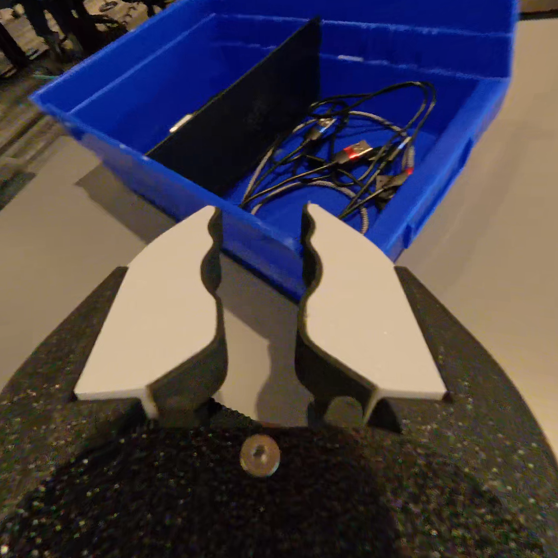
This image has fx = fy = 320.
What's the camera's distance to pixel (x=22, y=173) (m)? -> Its depth is about 1.868 m.
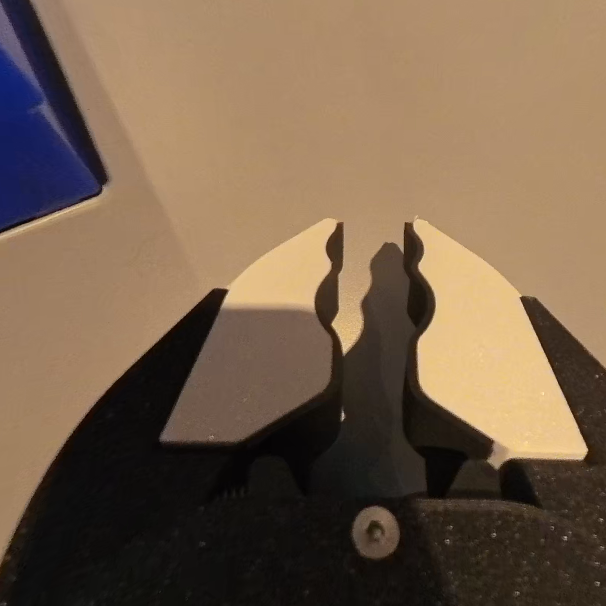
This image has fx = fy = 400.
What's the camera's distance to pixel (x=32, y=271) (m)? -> Its depth is about 0.164 m.
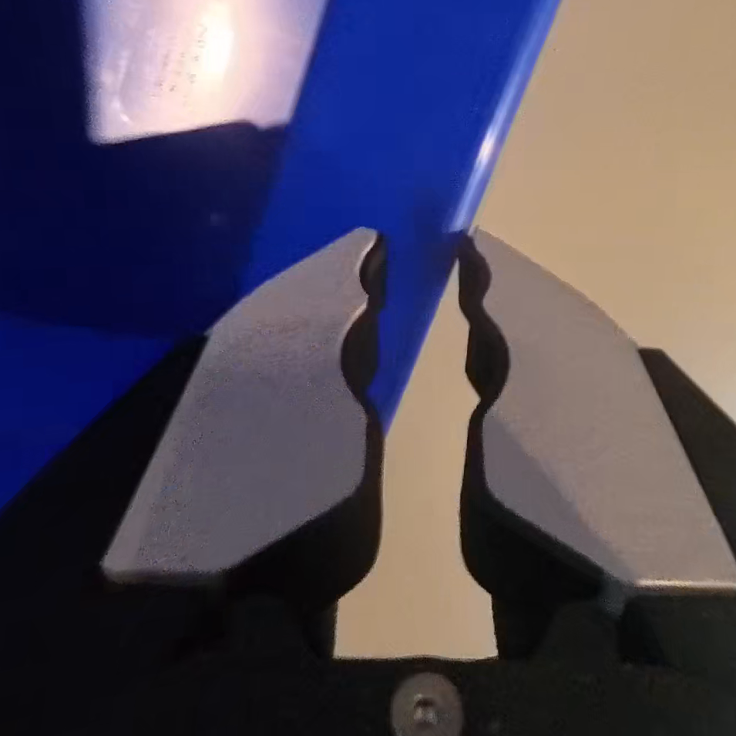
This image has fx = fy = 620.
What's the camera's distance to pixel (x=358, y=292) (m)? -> Its depth is about 0.103 m.
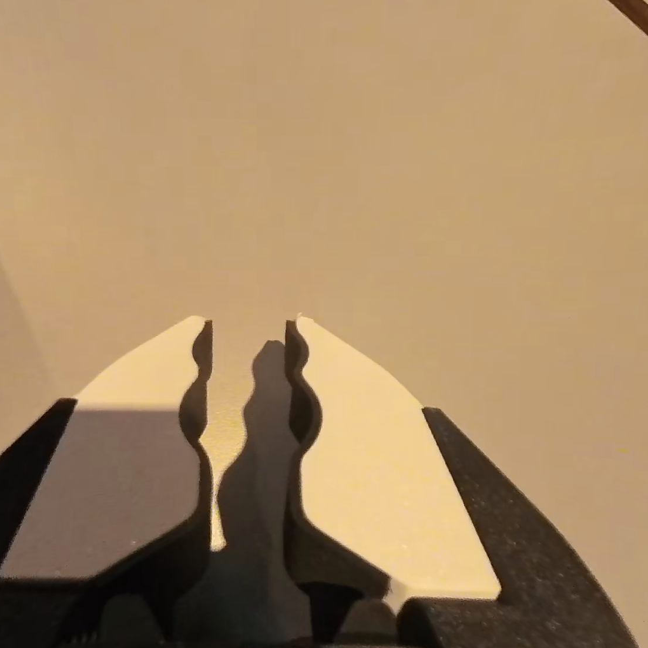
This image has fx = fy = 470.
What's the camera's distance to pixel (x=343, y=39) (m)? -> Its depth is about 0.231 m.
